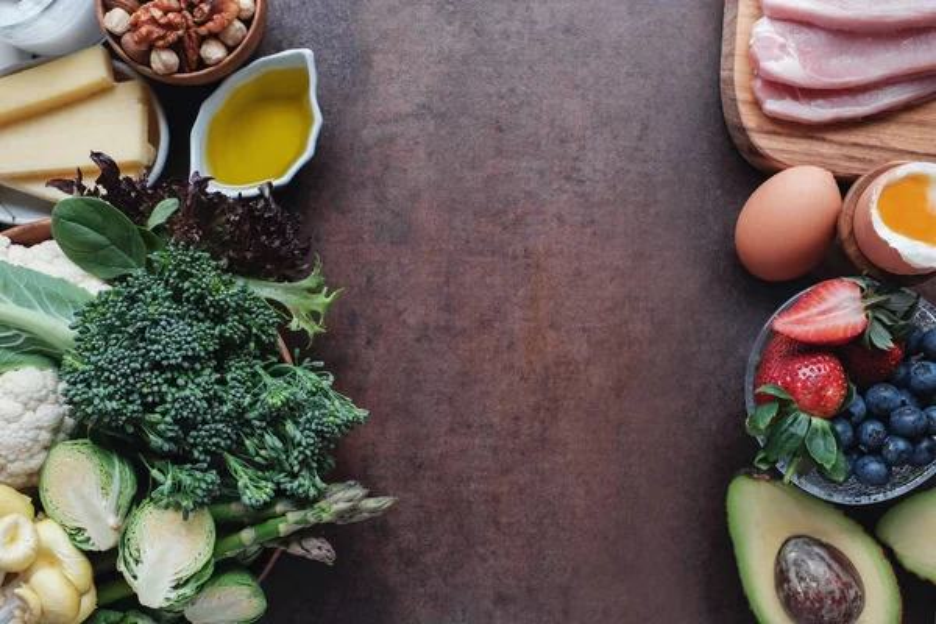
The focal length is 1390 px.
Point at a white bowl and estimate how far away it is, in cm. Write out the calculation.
Position in the image: (226, 92)
Edges: (209, 189), (309, 50)
Apparent size = sqrt((309 - 209)^2 + (189 - 50)^2) = 171 px
Real size: about 8.0 cm
Depth = focal length * real size / apparent size = 1390 * 8.0 / 171 = 65.0 cm
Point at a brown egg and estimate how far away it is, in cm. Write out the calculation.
Position in the image: (788, 223)
Edges: (754, 273), (827, 172)
Apparent size = sqrt((827 - 754)^2 + (273 - 172)^2) = 125 px
Real size: about 5.8 cm
Depth = focal length * real size / apparent size = 1390 * 5.8 / 125 = 64.5 cm
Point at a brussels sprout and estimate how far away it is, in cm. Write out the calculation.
Position in the image: (88, 492)
Edges: (67, 442), (108, 549)
Apparent size = sqrt((108 - 67)^2 + (549 - 442)^2) = 115 px
Real size: about 4.7 cm
Depth = focal length * real size / apparent size = 1390 * 4.7 / 115 = 56.8 cm
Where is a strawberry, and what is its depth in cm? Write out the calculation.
Position in the image: (847, 314)
Edges: (771, 323), (914, 308)
Apparent size = sqrt((914 - 771)^2 + (323 - 308)^2) = 144 px
Real size: about 6.4 cm
Depth = focal length * real size / apparent size = 1390 * 6.4 / 144 = 61.8 cm
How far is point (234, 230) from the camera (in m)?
0.607
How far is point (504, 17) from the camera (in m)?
0.689
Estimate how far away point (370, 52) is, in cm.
68.7
